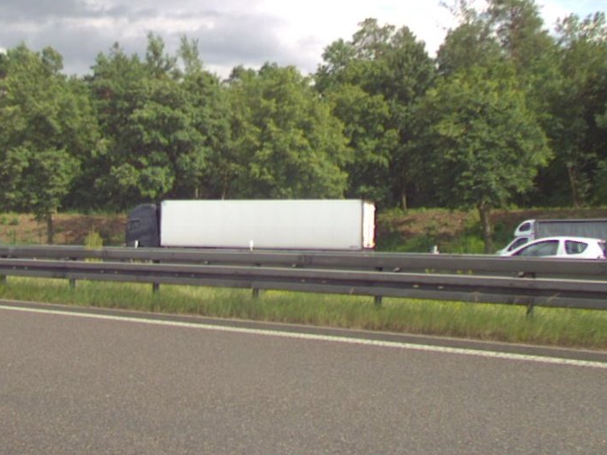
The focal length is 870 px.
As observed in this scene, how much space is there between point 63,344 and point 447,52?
6962 cm

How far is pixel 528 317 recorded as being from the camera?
1057 cm

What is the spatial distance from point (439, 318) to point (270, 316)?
7.77 ft

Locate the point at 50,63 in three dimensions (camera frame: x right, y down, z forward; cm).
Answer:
(-1988, -1264, 6602)

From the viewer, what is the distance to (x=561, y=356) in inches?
392

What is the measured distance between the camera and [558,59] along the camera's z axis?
244 feet

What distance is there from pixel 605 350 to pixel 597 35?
2637 inches

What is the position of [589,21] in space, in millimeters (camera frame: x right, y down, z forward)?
(22078, -15800, 72211)

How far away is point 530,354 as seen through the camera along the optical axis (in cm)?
1011

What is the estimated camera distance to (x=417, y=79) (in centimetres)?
6925

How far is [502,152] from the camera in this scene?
55686mm

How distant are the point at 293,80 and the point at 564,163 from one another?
76.1ft

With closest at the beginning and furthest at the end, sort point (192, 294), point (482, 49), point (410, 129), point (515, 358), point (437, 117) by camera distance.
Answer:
point (515, 358), point (192, 294), point (437, 117), point (410, 129), point (482, 49)

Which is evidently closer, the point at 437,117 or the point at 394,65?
the point at 437,117

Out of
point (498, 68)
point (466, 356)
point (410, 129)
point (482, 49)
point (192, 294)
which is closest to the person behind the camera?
point (466, 356)

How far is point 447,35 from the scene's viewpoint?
76.4 m

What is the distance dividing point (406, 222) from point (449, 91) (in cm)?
1400

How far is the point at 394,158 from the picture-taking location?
70.6 meters

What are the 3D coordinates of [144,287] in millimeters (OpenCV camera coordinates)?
(-2815, 1027, 15072)

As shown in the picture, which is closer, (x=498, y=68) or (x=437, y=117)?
(x=437, y=117)

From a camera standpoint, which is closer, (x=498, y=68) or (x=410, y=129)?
(x=498, y=68)

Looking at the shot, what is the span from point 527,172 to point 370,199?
12.5 m

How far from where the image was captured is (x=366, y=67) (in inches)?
2803
